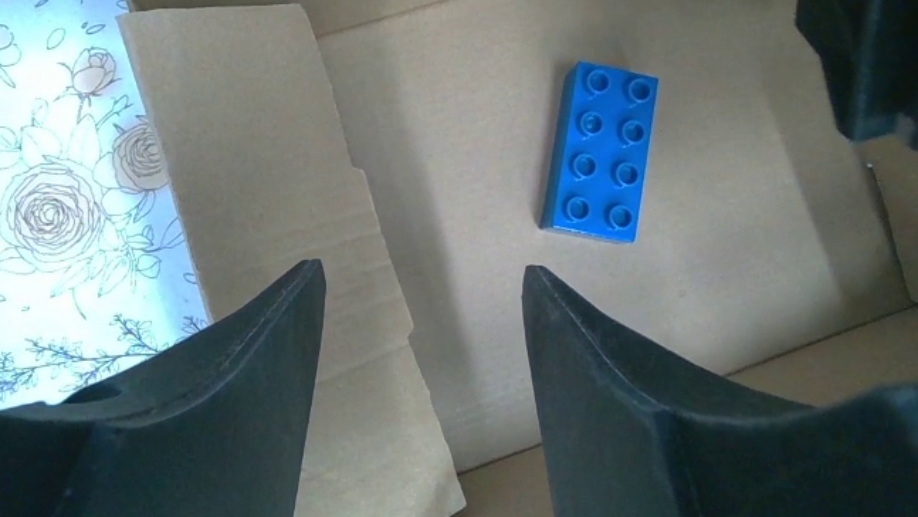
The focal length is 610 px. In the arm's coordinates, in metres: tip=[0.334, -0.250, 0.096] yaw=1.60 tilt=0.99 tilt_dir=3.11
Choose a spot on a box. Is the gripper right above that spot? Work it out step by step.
Box: pixel (827, 273)
Spot straight below the gripper: (410, 276)
Error right in the picture ≈ 0.173 m
Error up in the picture ≈ 0.001 m
Picture right, in the arm's axes = (cos(yaw), sin(yaw)) = (cos(1.60), sin(1.60)) = (-0.029, 1.000)
Picture up, in the arm's axes = (-sin(yaw), cos(yaw)) = (-1.000, -0.029)
Move = error right · picture right + error up · picture up = 0.173 · (-0.029, 1.000) + 0.001 · (-1.000, -0.029) = (-0.006, 0.173) m
New position = tip + move = (0.334, -0.250) + (-0.006, 0.173) = (0.328, -0.077) m
Distance to move = √((-0.006)² + 0.173²) = 0.173 m
Lined up (within 0.02 m)? 0.173 ≥ 0.02, so no
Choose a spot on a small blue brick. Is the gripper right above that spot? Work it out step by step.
Small blue brick: pixel (610, 95)
Spot straight below the gripper: (410, 276)
Error right in the picture ≈ 0.075 m
Error up in the picture ≈ 0.068 m
Picture right, in the arm's axes = (cos(yaw), sin(yaw)) = (cos(1.60), sin(1.60)) = (-0.029, 1.000)
Picture up, in the arm's axes = (-sin(yaw), cos(yaw)) = (-1.000, -0.029)
Move = error right · picture right + error up · picture up = 0.075 · (-0.029, 1.000) + 0.068 · (-1.000, -0.029) = (-0.070, 0.073) m
New position = tip + move = (0.334, -0.250) + (-0.070, 0.073) = (0.264, -0.177) m
Distance to move = √((-0.070)² + 0.073²) = 0.101 m
Lined up (within 0.02 m)? 0.101 ≥ 0.02, so no
